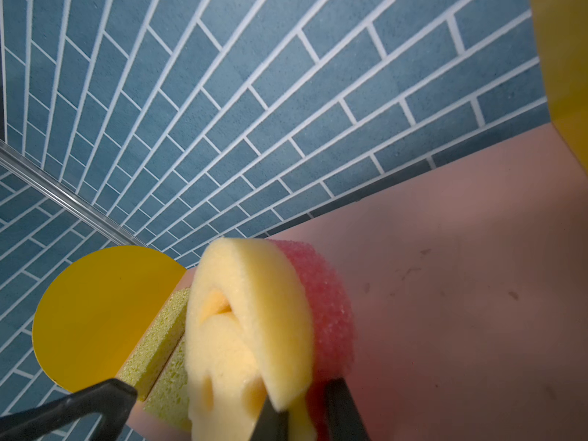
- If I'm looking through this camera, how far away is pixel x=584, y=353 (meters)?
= 0.075
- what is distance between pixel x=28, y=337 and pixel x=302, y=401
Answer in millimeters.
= 798
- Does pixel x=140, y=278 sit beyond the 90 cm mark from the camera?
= No
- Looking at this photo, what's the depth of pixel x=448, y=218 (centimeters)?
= 14.7
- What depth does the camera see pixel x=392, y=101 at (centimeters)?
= 30.2
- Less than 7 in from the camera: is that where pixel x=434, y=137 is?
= No
